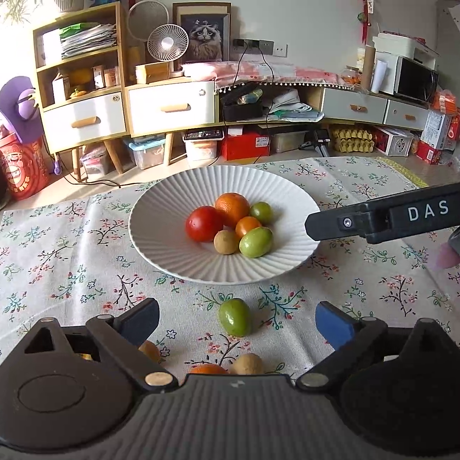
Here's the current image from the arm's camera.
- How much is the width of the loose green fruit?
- About 2.7 cm.
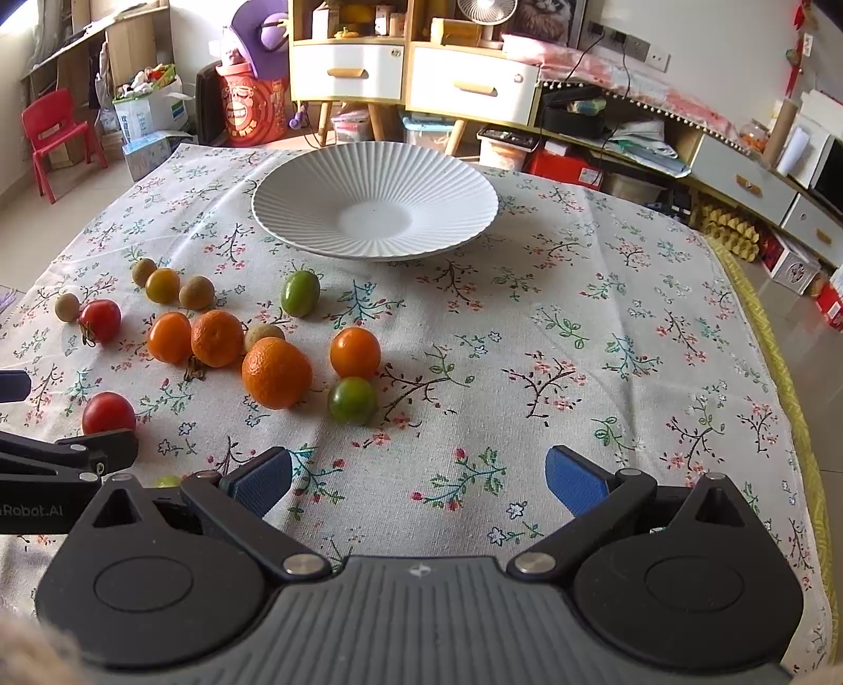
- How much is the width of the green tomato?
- About 2.7 cm.
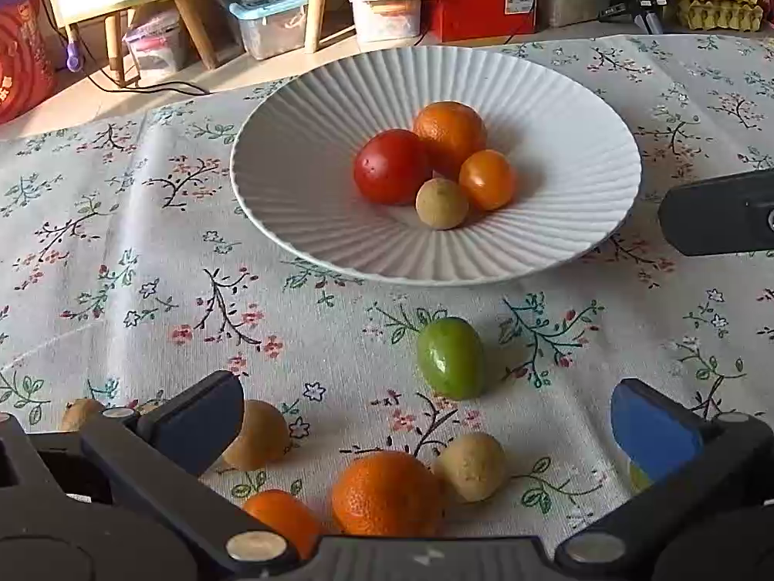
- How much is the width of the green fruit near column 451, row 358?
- About 2.6 cm.
